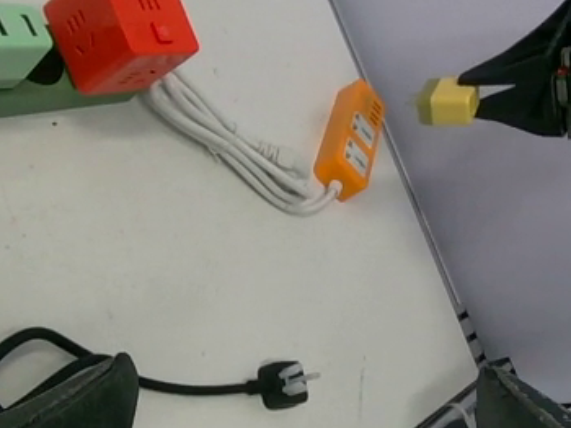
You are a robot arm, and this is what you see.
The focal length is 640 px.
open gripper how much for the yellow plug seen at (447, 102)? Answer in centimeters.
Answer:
Something like 5.1 centimeters.
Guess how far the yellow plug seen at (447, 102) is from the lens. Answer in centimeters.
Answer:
I'd estimate 52.7 centimeters.
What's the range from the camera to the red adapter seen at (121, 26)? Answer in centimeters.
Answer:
About 36.7 centimeters.
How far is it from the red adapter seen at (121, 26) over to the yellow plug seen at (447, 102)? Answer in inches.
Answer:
Roughly 10.6 inches.
